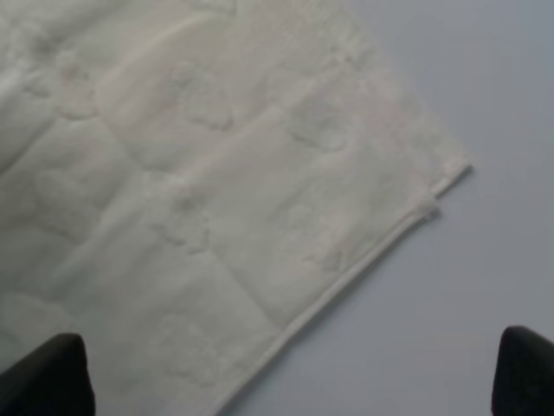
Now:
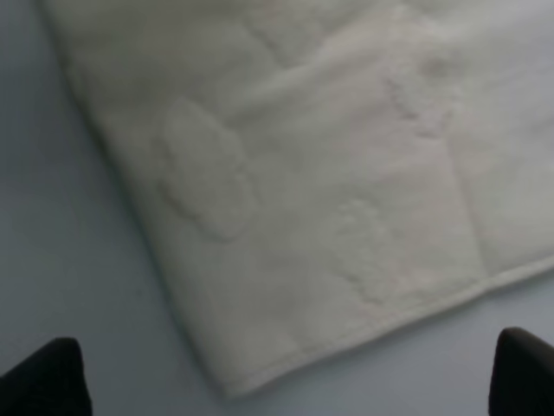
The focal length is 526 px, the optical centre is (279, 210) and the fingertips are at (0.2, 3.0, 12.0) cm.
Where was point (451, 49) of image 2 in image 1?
[190, 189]
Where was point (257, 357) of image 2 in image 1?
out of view
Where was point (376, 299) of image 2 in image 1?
[208, 382]
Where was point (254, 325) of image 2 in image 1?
out of view
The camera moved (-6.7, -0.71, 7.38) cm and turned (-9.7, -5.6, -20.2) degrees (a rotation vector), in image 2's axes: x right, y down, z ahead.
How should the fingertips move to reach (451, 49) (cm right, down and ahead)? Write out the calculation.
Match in image 1: (190, 189)
Lens distortion: small
Corrected for the turn = (190, 189) rotated by (9.7, 5.6, 20.2) degrees = (268, 80)
Shift in x = 268 − 451 = -183 px
Pixels from centre = 268 − 279 = -11 px
Depth = (focal length × move right − pixels from centre × move ahead) / shift = (526 × (-6.7) − (-11) × 7.38) / (-183) = (-3524.2 − (-81.18)) / (-183) = -3443.02 / (-183) = 18.8 cm
Right of the camera = (x − centre x) × depth / focal length = (451 − 279) × 18.8 / 526 = 6.1 cm
Down from the camera = (y − centre y) × depth / focal length = (49 − 210) × 18.8 / 526 = -5.8 cm
Offset = (right, down, depth) − fingertips = (6.1, -5.8, 18.8) − (0.2, 3.0, 12.0) = (5.9, -8.8, 6.8) cm
Between the fingers? no
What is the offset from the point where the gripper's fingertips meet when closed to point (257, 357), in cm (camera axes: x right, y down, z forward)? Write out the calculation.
Match in image 1: out of view, so can't triangulate
Depth ≈ 20.0 cm
Right of the camera = (x − centre x) × depth / focal length = (257 − 279) × 20.0 / 526 = -0.8 cm
Down from the camera = (y − centre y) × depth / focal length = (357 − 210) × 20.0 / 526 = 5.6 cm
Offset = (right, down, depth) − fingertips = (-0.8, 5.6, 20.0) − (0.2, 3.0, 12.0) = (-1.0, 2.6, 8.0) cm
Between the fingers? no
